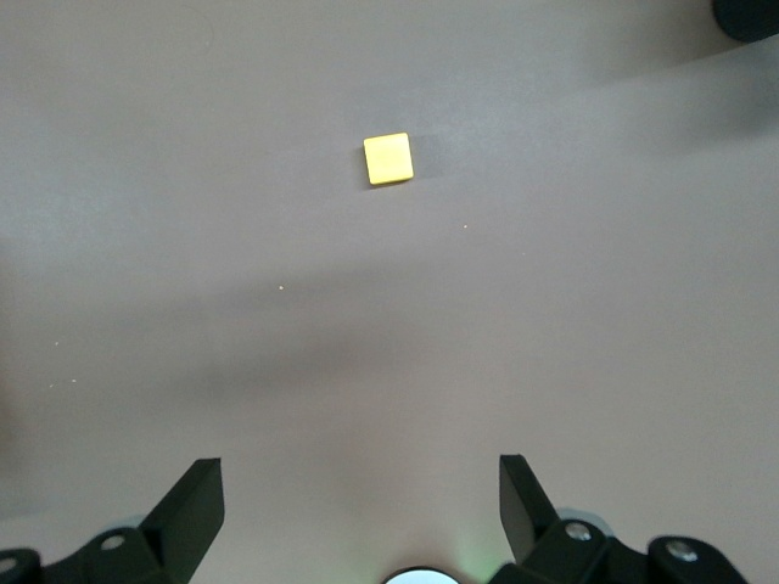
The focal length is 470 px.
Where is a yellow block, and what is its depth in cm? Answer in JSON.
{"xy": [387, 152], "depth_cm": 52.7}
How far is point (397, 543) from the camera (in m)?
0.68
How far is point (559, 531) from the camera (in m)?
0.10
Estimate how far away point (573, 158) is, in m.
0.57
